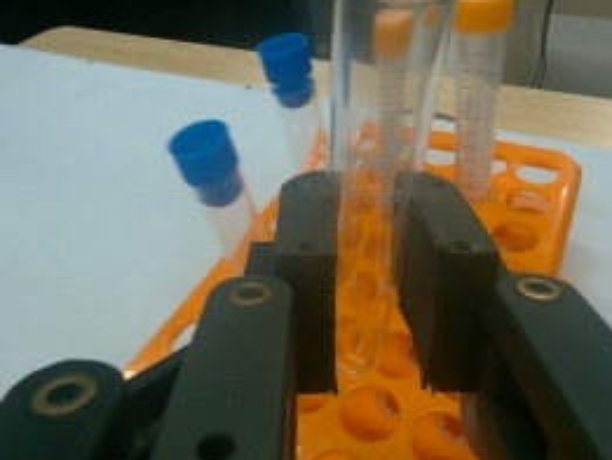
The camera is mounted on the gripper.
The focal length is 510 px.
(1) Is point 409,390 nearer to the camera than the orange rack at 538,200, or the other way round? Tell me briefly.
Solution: Looks like point 409,390.
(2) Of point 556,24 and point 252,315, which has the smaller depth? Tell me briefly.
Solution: The closer one is point 252,315.
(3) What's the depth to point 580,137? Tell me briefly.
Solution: Roughly 34.8 cm.
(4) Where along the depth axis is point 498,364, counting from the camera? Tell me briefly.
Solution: Around 7.4 cm.
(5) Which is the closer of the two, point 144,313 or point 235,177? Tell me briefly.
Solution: Point 235,177 is closest.
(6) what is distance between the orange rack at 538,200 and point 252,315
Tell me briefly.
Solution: approx 18.2 cm
